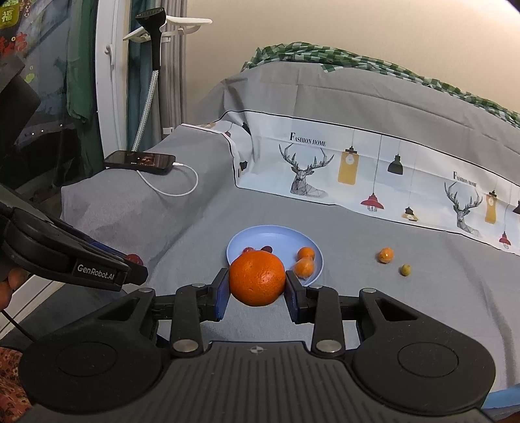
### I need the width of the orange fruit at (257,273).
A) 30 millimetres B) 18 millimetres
A) 30 millimetres

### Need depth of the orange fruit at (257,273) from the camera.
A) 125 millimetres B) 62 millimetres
A) 125 millimetres

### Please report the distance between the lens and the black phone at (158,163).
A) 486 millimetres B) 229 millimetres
A) 486 millimetres

